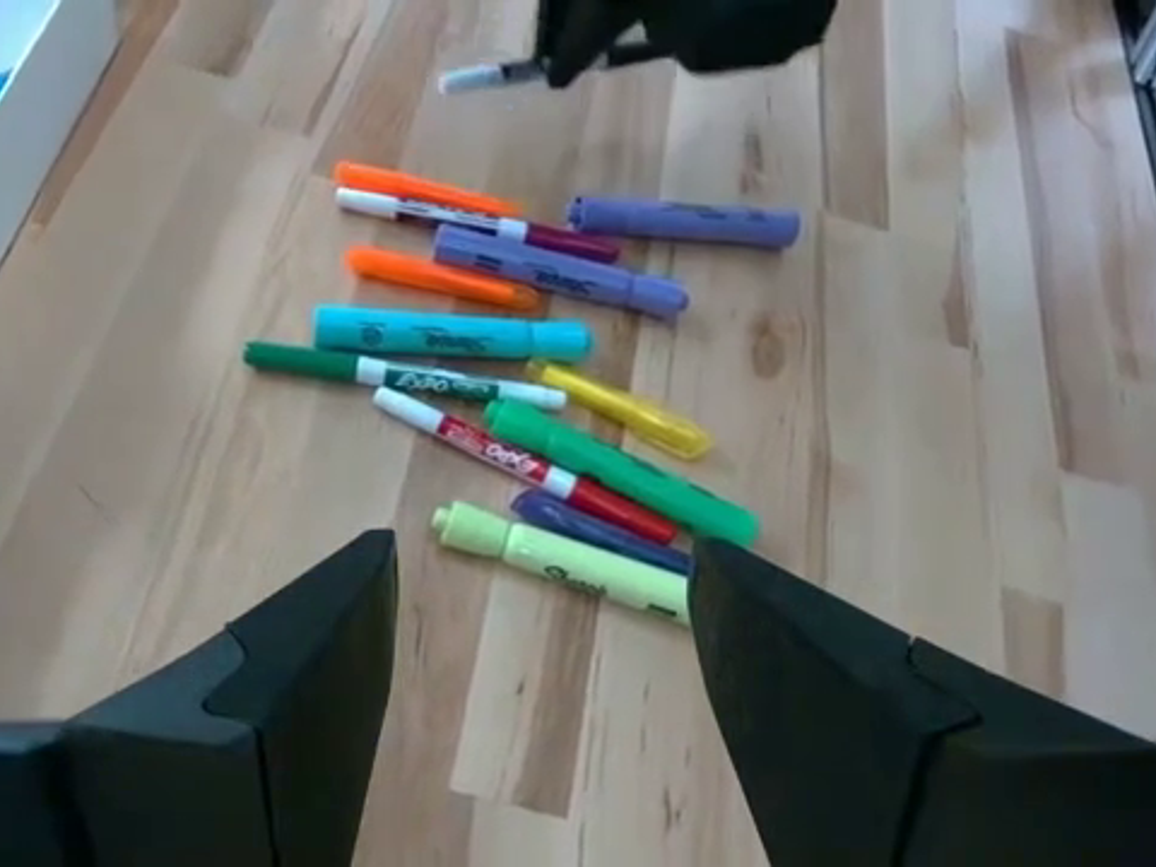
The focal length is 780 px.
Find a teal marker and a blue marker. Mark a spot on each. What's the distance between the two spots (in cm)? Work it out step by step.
Teal marker: at (273, 357), depth ≈ 32.5 cm
Blue marker: at (364, 328), depth ≈ 33.0 cm
Offset in the image plane ≈ 3.9 cm
Depth offset = 33.0 - 32.5 = 0.5 cm
Total distance = √(offset in the image plane² + depth offset²) = √(3.9² + 0.5²) = 3.9 cm
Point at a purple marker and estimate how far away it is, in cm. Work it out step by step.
Pixel: (576, 278)
Edge pixels: (436, 243), (687, 304)
Size in pixels = √((687 - 436)² + (304 - 243)²) = 258 px
Physical size ≈ 12.0 cm
Distance from the camera = focal length × physical size / size in pixels = 780 × 12.0 / 258 = 36.3 cm
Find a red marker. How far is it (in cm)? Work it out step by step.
Pixel: (417, 413)
Edge pixels: (377, 390), (672, 538)
Size in pixels = √((672 - 377)² + (538 - 390)²) = 330 px
Physical size ≈ 13.7 cm
Distance from the camera = focal length × physical size / size in pixels = 780 × 13.7 / 330 = 32.4 cm
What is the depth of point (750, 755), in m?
0.090
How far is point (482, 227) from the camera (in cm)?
37.0
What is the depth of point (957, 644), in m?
0.334
